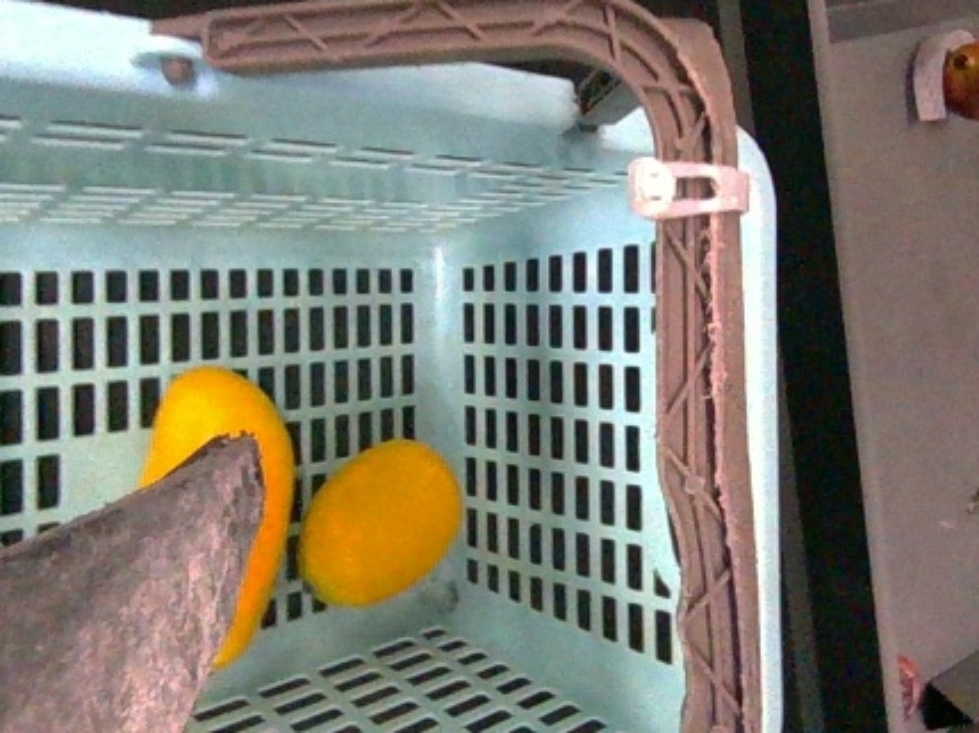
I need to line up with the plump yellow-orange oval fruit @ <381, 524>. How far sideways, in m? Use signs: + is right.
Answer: -0.084
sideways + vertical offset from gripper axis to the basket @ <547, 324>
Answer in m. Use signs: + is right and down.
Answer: (-0.001, 0.178)
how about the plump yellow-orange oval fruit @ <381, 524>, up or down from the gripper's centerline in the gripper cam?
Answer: down
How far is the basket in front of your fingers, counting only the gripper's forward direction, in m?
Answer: 0.292
